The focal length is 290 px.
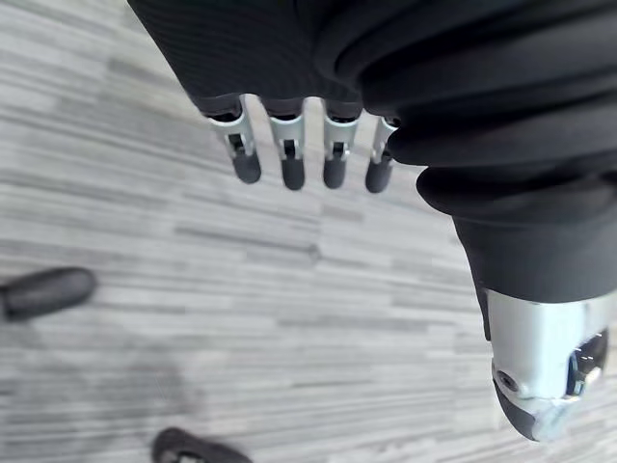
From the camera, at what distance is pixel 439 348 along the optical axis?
77.4 cm

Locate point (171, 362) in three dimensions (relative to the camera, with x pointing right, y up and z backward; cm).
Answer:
(-24.4, -20.3, -48.9)

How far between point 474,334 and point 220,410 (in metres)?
0.72

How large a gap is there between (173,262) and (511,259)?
52.1 cm

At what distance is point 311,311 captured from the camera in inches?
24.39

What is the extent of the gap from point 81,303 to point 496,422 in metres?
1.07

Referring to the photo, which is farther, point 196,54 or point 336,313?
point 336,313

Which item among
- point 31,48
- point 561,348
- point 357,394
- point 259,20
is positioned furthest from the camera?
point 357,394

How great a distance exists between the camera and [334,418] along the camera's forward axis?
24.13 inches

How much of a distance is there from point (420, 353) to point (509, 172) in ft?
2.56

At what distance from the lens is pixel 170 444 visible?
47.5 centimetres

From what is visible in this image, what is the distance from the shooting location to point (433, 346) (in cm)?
76.6

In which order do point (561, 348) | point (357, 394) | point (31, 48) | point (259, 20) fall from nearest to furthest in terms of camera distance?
point (259, 20)
point (561, 348)
point (31, 48)
point (357, 394)

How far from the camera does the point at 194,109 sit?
21.86 inches

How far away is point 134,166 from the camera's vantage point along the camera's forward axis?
0.50 meters

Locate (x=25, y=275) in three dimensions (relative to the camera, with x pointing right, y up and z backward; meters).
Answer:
(-0.423, -0.049, -0.418)

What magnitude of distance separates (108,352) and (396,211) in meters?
0.67

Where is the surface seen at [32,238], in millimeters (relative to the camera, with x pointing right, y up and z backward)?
(-421, 4, -427)

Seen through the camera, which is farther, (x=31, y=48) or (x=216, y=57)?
(x=31, y=48)

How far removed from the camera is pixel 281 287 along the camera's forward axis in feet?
1.95

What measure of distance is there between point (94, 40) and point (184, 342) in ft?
1.78

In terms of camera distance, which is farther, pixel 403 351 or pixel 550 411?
pixel 403 351

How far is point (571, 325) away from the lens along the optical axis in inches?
4.21
